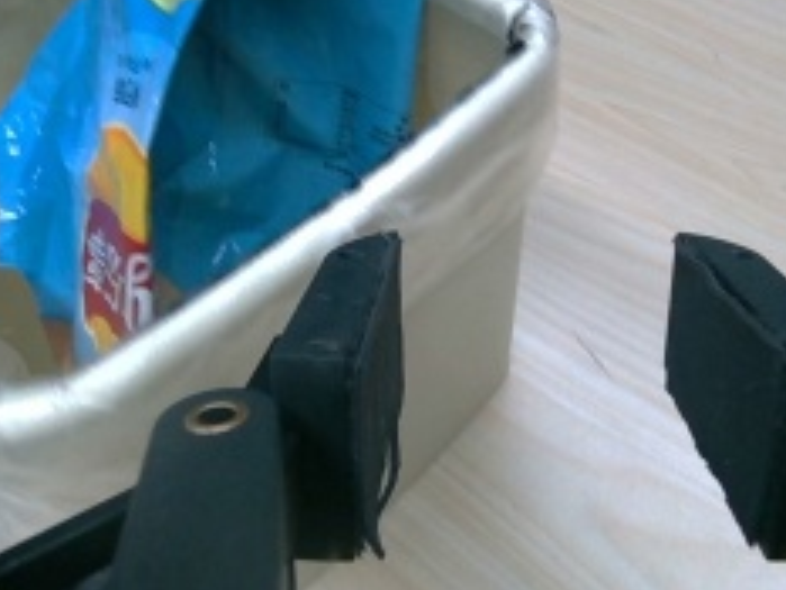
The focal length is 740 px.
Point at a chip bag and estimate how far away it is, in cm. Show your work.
Position in the image: (204, 112)
Edges: (8, 101), (409, 101)
Span in the image = 409 - 8 = 401 px
Actual span ~ 11.8 cm
Depth = focal length * actual span / span in the image = 740 * 11.8 / 401 = 21.8 cm
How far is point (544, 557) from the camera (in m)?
0.241
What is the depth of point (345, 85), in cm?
22.8
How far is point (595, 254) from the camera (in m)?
0.324
